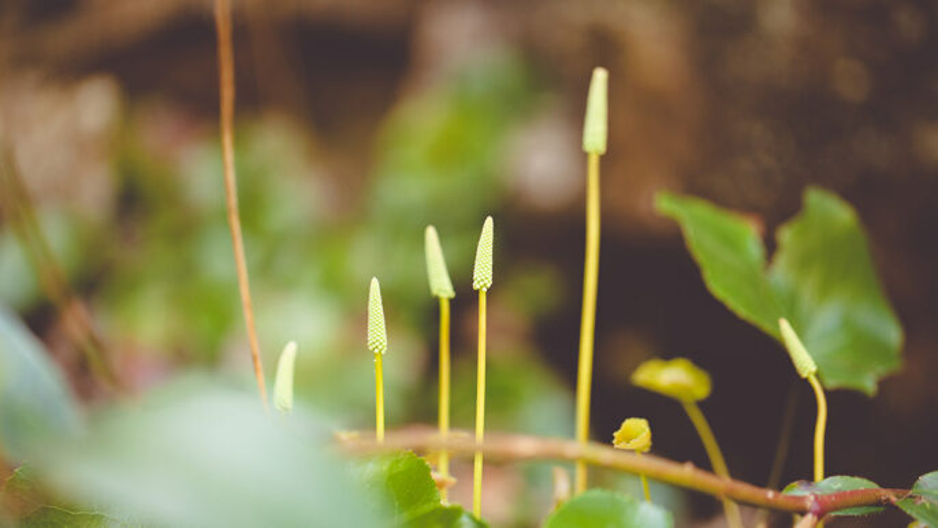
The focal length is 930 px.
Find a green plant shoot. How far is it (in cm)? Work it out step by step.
Position in the image: (591, 253)
Opposite edges: (579, 491), (599, 69)
Span in the image = √((599 − 579)² + (491 − 69)²) = 422 px
Physical span ≈ 8.1 cm
Depth = focal length × physical span ÷ span in the image = 930 × 8.1 ÷ 422 = 17.9 cm
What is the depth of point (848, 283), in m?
0.218
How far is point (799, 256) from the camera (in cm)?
22.5
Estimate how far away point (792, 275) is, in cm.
22.5
